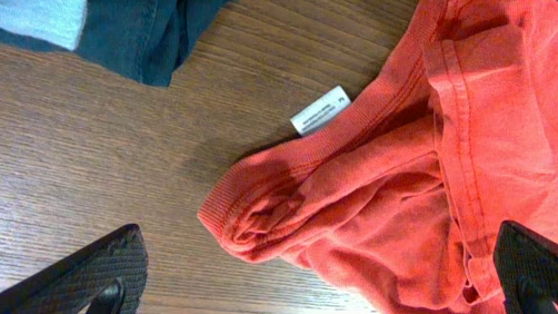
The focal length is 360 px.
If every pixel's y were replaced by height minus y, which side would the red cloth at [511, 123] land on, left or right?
right
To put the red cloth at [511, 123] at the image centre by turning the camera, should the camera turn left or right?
right
